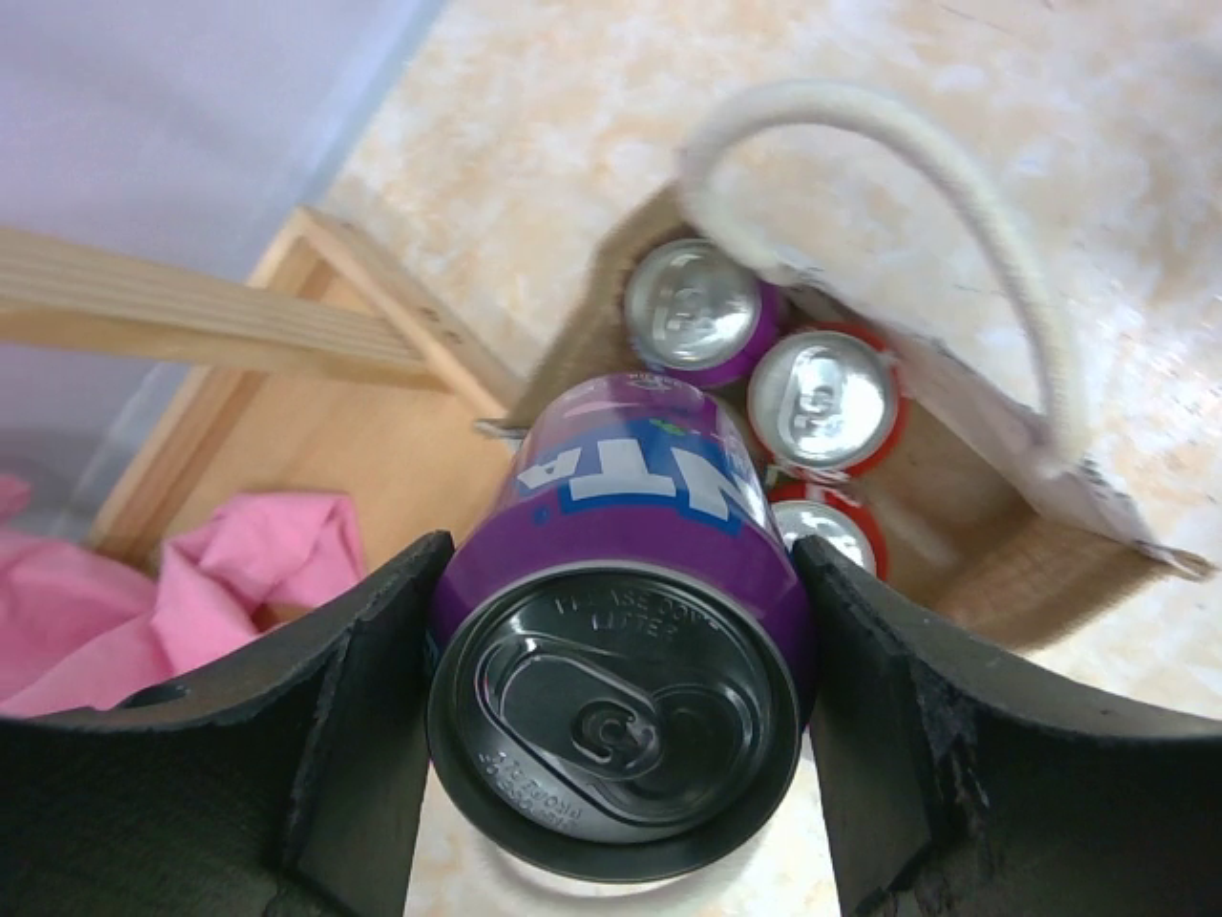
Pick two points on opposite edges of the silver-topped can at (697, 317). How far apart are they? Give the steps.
Real size ~ 6.2 cm
Endpoints: (635, 273), (758, 360)
Apparent size = sqrt((758 - 635)**2 + (360 - 273)**2) = 151 px
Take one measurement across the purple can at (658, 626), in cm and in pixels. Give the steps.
Real size ~ 5.8 cm
Endpoints: (430, 626), (812, 626)
Apparent size = 812 - 430 = 382 px
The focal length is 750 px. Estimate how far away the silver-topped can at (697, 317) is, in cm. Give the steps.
Distance = focal length * real size / apparent size = 750 * 6.2 / 151 = 30.8 cm
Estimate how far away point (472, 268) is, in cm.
47.1
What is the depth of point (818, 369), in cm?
28.9
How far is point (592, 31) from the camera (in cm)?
44.1
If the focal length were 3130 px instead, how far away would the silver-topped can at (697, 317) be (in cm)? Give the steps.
Distance = focal length * real size / apparent size = 3130 * 6.2 / 151 = 128.5 cm
